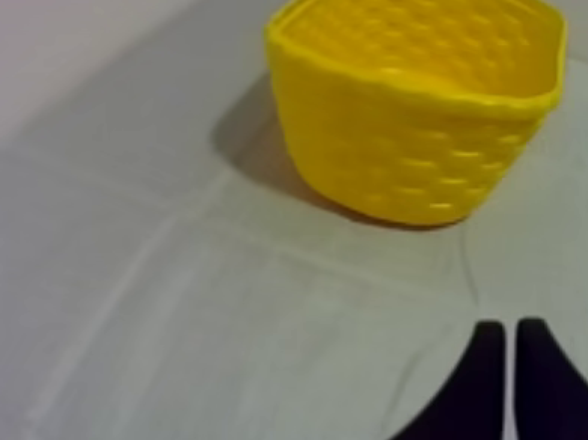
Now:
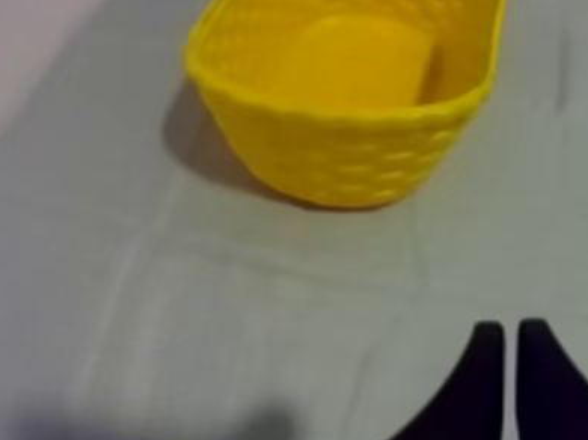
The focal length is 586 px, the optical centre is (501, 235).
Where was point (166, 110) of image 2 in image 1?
[216, 121]
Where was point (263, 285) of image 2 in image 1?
[301, 281]
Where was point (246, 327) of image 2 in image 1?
[277, 318]
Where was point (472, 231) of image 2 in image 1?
[523, 261]
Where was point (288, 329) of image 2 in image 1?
[324, 326]
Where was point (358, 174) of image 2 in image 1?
[420, 171]
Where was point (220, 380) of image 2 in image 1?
[240, 365]
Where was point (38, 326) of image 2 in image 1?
[42, 283]
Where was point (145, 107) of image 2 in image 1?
[195, 115]
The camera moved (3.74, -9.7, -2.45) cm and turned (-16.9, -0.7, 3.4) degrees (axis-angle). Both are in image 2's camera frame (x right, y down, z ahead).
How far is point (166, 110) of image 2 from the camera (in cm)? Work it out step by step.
Match in image 1: (216, 121)
Lens distortion: too large to triangulate
Depth by eye ≈ 40.8 cm
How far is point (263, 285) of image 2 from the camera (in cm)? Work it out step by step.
Match in image 1: (301, 281)
Lens distortion: too large to triangulate
Depth by eye ≈ 35.8 cm
